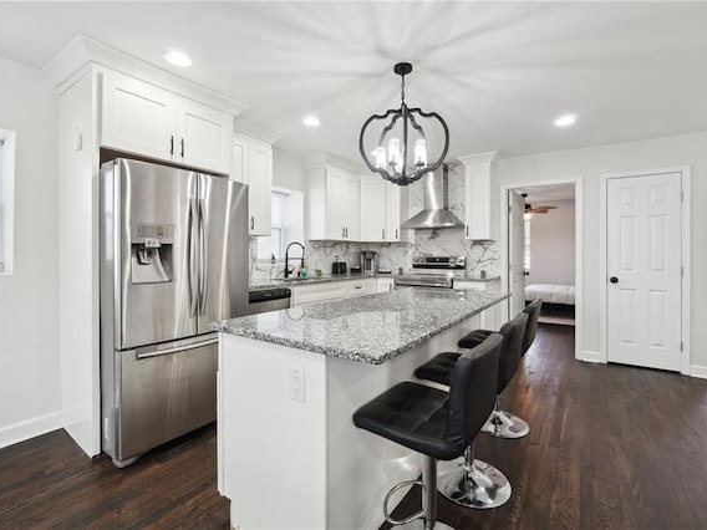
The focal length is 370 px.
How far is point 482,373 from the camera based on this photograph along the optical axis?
1.32 meters

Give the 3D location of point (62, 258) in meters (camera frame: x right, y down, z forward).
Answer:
(-2.06, -0.05, 2.58)

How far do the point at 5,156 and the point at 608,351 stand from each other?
5.84 meters

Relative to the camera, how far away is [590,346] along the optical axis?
4.34 metres

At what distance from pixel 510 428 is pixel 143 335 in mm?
2571

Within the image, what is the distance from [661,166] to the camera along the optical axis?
3.95 metres

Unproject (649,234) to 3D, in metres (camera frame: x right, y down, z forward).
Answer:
(3.22, -0.33, 4.02)

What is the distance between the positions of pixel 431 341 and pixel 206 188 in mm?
1841

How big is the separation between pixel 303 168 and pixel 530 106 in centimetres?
273

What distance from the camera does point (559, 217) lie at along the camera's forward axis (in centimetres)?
859

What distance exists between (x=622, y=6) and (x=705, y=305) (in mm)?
3389

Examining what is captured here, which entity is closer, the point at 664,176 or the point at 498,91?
the point at 498,91

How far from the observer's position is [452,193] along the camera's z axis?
5112 millimetres

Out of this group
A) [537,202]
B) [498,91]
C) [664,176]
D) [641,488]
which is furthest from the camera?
[537,202]

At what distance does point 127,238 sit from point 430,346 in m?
1.94

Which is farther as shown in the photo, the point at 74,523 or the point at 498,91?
the point at 498,91

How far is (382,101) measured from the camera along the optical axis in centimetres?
298

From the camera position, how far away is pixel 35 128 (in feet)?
8.25

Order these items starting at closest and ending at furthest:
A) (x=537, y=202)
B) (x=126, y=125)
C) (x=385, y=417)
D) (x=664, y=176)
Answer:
(x=385, y=417) < (x=126, y=125) < (x=664, y=176) < (x=537, y=202)

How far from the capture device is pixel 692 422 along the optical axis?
9.07 feet

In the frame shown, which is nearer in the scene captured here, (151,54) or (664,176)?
(151,54)

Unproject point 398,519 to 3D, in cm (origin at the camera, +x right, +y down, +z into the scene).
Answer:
(22, 123, 176)

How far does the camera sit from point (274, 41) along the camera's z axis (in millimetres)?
2159
